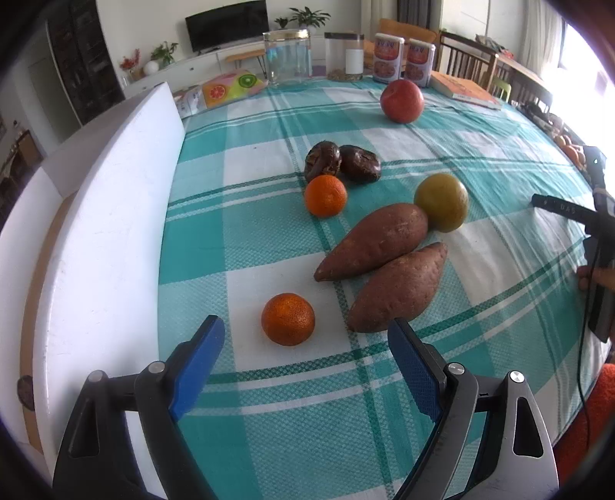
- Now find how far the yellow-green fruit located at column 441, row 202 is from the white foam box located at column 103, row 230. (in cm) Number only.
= 23.8
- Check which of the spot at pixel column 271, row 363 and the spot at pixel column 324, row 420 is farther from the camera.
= spot at pixel column 271, row 363
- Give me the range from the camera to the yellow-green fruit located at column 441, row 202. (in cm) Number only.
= 15.8
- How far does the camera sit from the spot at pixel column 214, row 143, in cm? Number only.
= 27.9
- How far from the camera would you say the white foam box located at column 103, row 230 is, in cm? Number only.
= 10.9
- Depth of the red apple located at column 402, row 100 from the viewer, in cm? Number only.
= 25.3
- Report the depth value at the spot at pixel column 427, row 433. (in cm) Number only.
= 10.4
